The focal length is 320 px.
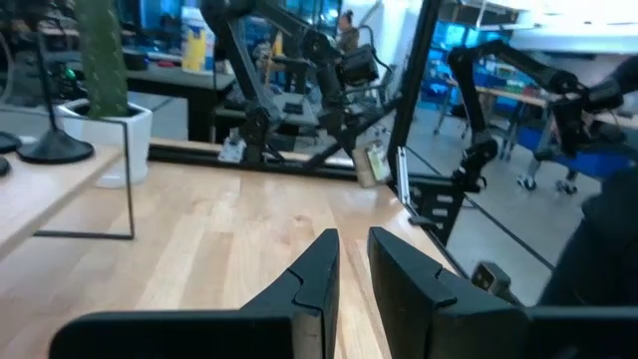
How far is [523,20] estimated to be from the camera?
4509 mm

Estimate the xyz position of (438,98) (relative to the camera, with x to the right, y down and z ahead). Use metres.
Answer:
(1.808, -1.314, 4.990)

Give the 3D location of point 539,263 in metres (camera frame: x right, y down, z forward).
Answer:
(1.554, 0.576, 2.275)

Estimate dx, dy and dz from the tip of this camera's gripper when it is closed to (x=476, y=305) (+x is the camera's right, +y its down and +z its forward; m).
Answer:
(0.018, 0.003, -0.052)

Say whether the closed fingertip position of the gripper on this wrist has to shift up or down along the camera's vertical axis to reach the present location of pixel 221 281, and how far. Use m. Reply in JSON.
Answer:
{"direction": "down", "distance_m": 0.114}

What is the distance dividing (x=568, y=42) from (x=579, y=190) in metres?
1.960

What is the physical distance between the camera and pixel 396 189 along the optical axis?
2.768 ft

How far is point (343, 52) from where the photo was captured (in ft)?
2.243

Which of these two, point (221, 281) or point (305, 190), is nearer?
point (221, 281)

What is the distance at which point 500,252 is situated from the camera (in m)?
2.330

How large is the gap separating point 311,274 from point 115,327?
0.042 meters

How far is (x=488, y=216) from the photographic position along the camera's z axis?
2.878m

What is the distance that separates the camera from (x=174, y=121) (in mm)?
1126

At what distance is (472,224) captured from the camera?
8.790ft

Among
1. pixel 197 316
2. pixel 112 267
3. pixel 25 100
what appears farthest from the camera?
pixel 25 100

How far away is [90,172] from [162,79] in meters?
0.828

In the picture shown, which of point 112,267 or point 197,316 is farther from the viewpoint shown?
point 112,267

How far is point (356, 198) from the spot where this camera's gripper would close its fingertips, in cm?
65.2

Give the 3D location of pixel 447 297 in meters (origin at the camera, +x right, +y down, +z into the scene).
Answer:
(0.024, 0.022, 0.061)

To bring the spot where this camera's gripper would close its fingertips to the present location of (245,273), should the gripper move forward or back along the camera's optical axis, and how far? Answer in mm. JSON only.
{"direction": "forward", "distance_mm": 347}

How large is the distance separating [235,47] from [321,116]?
0.823 feet

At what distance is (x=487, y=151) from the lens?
87.4cm

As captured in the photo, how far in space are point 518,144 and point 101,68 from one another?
484.4 cm

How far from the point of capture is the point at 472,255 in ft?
7.260

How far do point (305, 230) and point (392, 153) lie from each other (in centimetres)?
37.7

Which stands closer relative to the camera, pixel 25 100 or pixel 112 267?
pixel 112 267

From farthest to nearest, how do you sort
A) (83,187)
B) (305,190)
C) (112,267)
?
(305,190) > (112,267) > (83,187)
